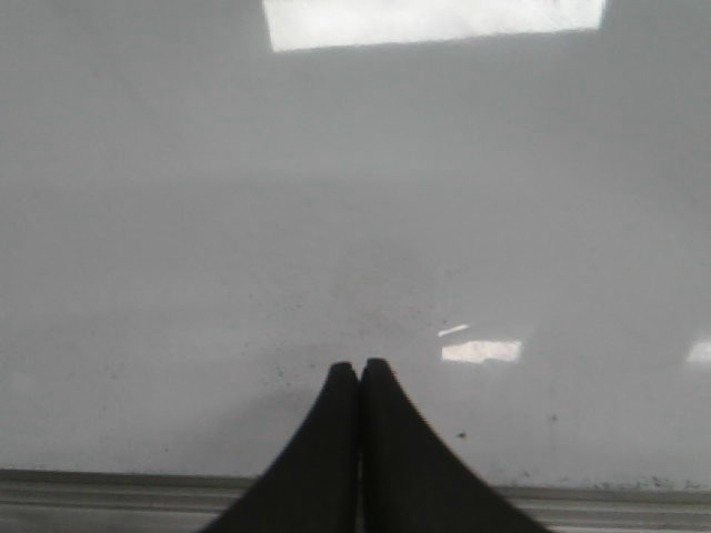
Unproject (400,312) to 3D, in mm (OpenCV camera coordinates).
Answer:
(11, 16, 149)

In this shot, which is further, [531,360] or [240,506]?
[531,360]

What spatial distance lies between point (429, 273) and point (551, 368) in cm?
4.1

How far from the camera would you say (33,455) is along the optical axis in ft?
0.49

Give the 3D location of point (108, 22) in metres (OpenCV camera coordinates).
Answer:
(-0.072, -0.066, 0.157)

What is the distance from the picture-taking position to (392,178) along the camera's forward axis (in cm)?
15.1

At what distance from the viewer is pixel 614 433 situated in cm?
14.4

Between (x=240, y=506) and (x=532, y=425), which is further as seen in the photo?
(x=532, y=425)

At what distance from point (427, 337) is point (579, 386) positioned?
0.04 metres

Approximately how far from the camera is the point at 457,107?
152 mm

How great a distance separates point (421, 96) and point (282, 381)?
0.289ft

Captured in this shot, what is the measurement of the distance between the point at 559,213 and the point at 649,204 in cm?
2.4

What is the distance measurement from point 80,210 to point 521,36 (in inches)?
5.21

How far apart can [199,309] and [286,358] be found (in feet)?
0.09

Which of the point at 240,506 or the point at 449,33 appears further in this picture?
the point at 449,33

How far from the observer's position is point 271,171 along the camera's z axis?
0.500ft

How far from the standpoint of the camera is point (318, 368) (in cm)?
15.0

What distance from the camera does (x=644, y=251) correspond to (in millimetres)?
147

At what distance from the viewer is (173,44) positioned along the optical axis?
0.511ft

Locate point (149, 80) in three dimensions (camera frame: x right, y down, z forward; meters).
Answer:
(-0.060, -0.049, 0.155)

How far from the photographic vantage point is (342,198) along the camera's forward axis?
5.95 inches
